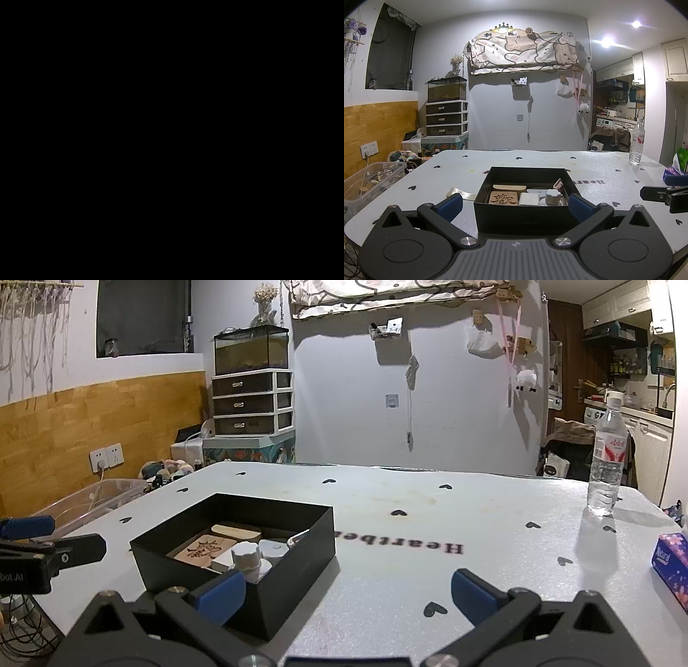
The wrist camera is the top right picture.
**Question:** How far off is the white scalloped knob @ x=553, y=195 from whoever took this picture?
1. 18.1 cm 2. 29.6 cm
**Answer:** 2. 29.6 cm

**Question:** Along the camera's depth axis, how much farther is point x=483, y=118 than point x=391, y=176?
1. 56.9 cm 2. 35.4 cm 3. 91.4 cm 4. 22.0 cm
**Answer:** 3. 91.4 cm

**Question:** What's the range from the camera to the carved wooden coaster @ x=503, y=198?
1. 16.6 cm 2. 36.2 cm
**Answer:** 2. 36.2 cm

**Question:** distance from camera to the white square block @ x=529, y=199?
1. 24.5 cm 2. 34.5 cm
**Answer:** 2. 34.5 cm

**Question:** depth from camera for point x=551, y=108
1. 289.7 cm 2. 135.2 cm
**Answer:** 2. 135.2 cm

